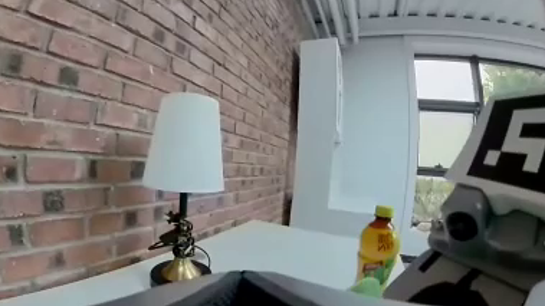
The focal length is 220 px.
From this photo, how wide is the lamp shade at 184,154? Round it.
12 centimeters
